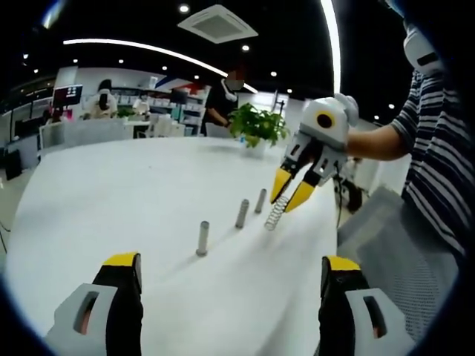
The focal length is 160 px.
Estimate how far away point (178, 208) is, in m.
0.310
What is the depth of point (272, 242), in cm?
27.0
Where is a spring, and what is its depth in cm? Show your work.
Pixel: (279, 207)
Edge pixels: (268, 230), (284, 197)
Apparent size = √((284 − 268)² + (230 − 197)²) = 37 px
Real size ≈ 4.9 cm
Depth = focal length × real size / apparent size = 160 × 4.9 / 37 = 21.2 cm
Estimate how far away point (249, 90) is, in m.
4.808
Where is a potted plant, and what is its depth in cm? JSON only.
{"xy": [261, 126], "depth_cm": 88.1}
